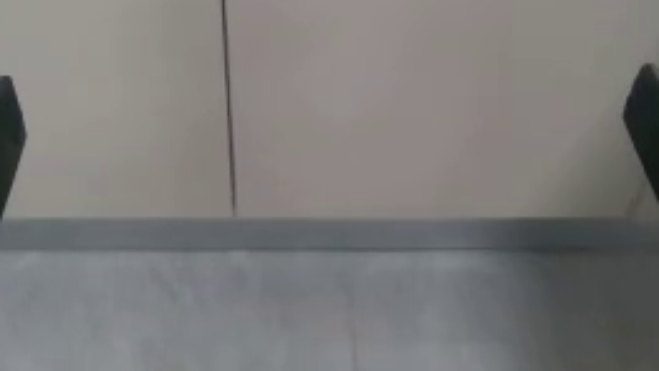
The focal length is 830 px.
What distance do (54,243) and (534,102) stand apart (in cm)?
56.9

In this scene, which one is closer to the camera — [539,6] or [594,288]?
[539,6]

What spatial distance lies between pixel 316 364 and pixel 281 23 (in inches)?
15.19

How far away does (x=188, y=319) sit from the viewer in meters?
0.917

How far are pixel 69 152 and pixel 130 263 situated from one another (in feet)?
0.758

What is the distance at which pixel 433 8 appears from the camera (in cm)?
67.8

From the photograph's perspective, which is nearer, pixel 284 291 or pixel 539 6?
pixel 539 6

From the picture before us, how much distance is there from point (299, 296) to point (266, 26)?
37.2 centimetres

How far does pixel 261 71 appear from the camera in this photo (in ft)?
2.353

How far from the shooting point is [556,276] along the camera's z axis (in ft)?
3.212

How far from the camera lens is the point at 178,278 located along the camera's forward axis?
0.955 metres

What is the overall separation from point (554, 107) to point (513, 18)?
0.116 m

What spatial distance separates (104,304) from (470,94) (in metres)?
0.473

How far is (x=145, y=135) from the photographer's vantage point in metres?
0.762

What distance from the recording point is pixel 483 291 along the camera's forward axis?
95.7 centimetres

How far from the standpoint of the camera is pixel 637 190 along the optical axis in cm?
86.0

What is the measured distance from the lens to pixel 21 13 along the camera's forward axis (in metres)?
0.649

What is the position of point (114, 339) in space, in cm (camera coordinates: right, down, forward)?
(-23.6, 16.8, 89.3)

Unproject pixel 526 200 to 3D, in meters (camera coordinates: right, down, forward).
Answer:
(0.202, 0.014, 0.864)

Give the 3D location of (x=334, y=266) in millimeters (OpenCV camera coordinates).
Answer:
(5, 94, 977)
